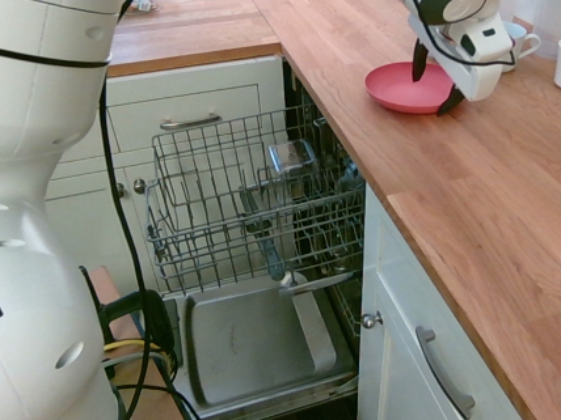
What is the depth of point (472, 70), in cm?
74.7
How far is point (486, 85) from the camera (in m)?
0.75
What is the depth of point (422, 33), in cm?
84.2
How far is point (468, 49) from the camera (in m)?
0.72
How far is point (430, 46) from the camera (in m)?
0.83
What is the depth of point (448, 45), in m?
0.79
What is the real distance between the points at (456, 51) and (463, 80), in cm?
4.5
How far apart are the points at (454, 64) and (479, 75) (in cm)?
6.5
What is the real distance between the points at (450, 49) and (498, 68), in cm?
8.5
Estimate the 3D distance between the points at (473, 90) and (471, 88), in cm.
0.9
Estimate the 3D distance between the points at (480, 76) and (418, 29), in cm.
16.6
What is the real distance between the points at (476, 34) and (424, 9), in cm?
12.4
